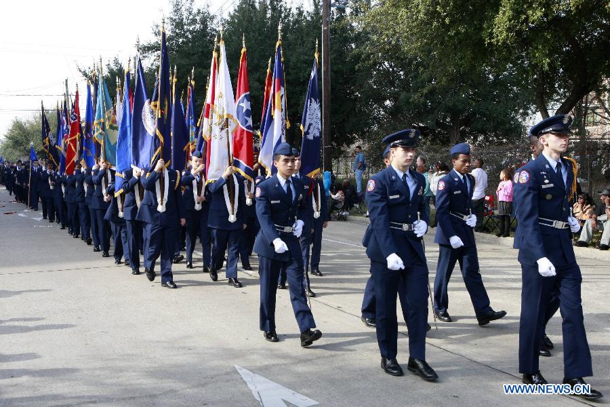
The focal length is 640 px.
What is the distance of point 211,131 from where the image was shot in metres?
9.95

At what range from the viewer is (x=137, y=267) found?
1005 centimetres

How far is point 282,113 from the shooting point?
10.3 m

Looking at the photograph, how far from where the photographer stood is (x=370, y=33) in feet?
88.8

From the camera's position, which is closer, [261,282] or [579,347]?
[579,347]

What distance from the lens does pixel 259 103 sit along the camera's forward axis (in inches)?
1197

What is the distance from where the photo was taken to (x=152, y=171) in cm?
955

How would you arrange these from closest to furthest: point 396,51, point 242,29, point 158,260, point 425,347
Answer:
point 425,347 → point 158,260 → point 396,51 → point 242,29

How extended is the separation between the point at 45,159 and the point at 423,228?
1936cm

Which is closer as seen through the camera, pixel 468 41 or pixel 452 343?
pixel 452 343

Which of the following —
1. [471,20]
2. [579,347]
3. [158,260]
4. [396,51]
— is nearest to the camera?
[579,347]

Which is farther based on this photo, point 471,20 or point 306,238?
point 471,20

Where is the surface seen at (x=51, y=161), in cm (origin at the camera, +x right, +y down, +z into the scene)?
(-804, -135, 2017)

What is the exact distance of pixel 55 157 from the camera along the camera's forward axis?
20219mm

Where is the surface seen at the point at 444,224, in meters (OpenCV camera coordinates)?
(1.49, 0.23, 6.79)

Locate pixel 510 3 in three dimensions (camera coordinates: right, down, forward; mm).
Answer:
(4067, -3960, 12602)

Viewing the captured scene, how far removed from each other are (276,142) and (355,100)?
21.5 meters

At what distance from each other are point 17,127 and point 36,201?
60165 mm

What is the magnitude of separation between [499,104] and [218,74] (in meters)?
20.3

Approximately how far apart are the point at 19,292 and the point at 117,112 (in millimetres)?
5172

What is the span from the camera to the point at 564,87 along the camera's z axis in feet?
58.0

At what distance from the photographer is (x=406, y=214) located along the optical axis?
5.39 m

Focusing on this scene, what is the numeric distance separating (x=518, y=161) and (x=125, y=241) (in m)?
10.6
